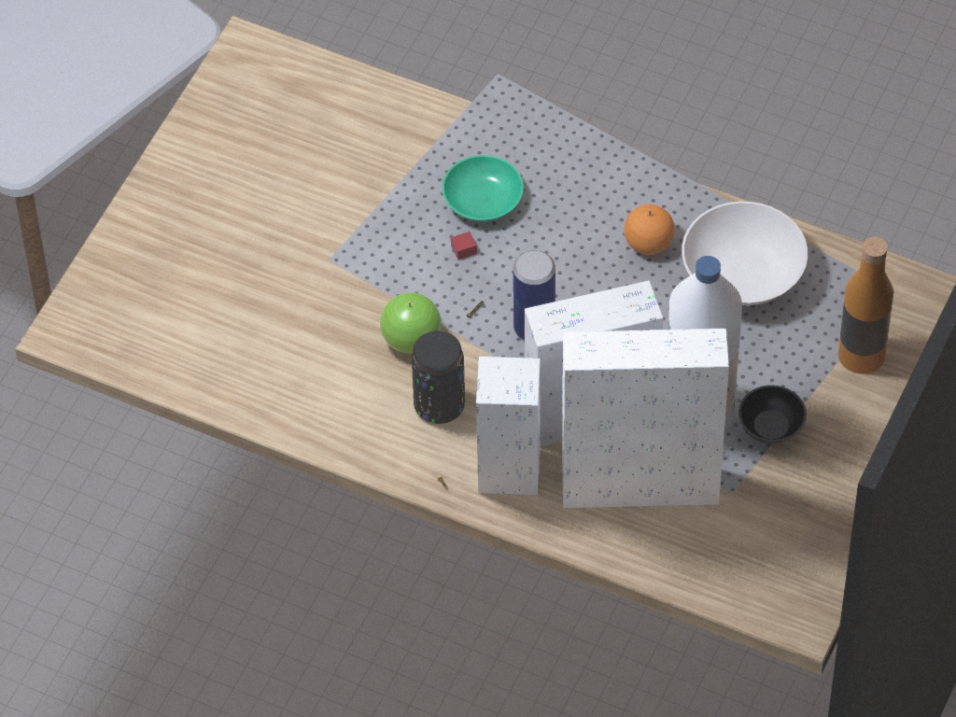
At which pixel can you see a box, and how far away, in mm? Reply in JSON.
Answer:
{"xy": [508, 425], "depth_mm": 4581}

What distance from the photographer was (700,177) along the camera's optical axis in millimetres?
6175

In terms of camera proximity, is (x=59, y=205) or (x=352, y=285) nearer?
(x=352, y=285)

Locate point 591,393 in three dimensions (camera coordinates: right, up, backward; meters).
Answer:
(0.134, -0.041, -4.488)

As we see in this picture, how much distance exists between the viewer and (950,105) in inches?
246.17

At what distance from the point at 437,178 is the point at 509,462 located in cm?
50.6

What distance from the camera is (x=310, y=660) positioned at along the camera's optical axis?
566.9 cm

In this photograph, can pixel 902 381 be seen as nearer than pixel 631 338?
No

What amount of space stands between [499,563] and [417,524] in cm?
14.4

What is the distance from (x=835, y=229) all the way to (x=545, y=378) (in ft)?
5.194

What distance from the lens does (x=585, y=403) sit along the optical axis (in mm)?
4505

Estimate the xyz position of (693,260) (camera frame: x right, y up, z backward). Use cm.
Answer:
(27.6, 12.6, -487.7)

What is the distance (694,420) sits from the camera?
178.71 inches

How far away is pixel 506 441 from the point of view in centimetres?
461.0

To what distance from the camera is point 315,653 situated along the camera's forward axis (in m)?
5.675

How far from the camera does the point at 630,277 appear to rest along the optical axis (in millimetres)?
4893

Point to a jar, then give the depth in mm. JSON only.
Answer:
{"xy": [438, 377], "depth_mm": 4681}

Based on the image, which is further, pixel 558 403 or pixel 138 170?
pixel 138 170

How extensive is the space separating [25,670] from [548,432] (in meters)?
1.266
